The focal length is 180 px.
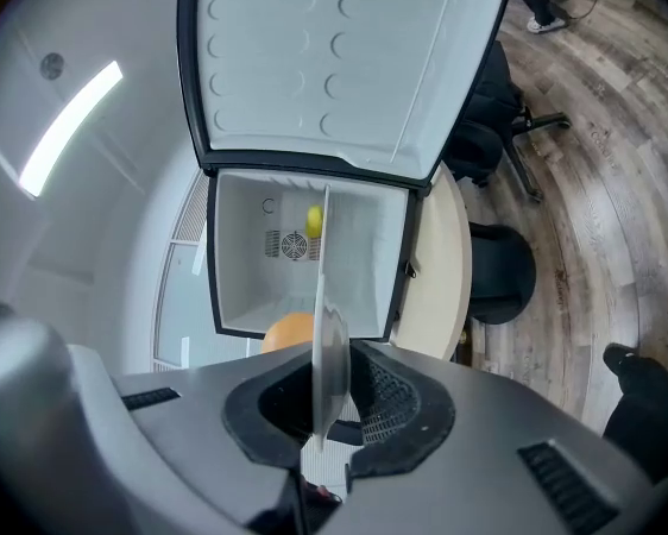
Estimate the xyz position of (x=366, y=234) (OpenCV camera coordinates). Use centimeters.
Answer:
(10.6, -10.6, 56.5)

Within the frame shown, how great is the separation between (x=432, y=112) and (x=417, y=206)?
223 millimetres

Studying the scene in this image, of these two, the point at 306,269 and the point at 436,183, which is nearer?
the point at 436,183

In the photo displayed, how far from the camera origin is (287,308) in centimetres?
52.3

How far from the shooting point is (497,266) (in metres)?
0.736

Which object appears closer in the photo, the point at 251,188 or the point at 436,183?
the point at 436,183

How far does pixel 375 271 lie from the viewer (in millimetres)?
510

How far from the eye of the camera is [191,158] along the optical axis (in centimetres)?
153.5

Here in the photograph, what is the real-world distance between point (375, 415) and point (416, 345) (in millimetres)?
346

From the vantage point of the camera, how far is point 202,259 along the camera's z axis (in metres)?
1.375

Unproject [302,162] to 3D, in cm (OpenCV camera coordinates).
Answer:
(-5.5, -17.6, 27.1)

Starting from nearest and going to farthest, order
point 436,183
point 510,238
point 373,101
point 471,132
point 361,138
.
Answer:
point 373,101 < point 361,138 < point 436,183 < point 471,132 < point 510,238

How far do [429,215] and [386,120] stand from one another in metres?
0.212

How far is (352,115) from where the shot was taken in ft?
0.690

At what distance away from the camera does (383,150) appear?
0.814 feet

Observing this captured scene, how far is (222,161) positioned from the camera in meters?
0.256

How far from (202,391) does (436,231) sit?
386mm

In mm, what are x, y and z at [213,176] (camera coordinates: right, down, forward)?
(-251, -183, 305)

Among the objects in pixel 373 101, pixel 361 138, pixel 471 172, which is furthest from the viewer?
pixel 471 172

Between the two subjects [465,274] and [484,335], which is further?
[484,335]

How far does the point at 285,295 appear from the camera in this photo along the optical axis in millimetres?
598

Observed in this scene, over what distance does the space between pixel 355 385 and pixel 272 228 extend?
0.528 m

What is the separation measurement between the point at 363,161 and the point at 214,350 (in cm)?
162.9
